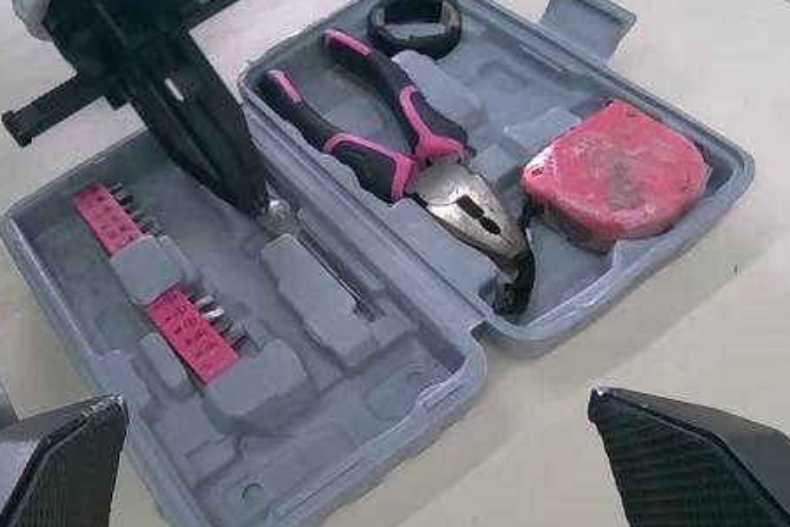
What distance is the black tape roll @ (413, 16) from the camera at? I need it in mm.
346 millimetres from the camera.
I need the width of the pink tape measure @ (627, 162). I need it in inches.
The pink tape measure @ (627, 162): about 2.3 inches.
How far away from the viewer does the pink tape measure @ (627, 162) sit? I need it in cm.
About 26.2 centimetres.
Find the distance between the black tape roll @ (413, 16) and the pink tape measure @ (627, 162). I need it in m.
That's roughly 0.144 metres.
